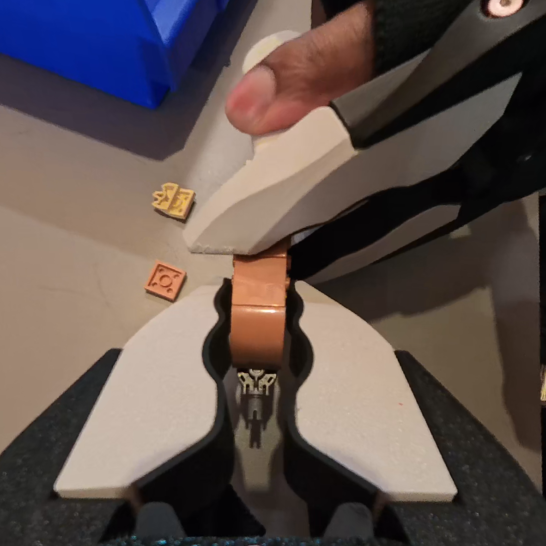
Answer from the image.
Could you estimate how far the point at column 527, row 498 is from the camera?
approx. 2.3 inches
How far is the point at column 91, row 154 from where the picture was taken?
approx. 8.3 inches
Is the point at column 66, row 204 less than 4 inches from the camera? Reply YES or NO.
NO
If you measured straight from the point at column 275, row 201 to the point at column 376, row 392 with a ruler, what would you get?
approx. 2.1 inches
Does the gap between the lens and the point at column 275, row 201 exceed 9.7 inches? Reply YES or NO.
NO
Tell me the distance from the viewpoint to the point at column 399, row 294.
approx. 7.9 inches
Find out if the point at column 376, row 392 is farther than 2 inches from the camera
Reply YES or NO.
YES
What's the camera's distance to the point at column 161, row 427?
approx. 2.7 inches
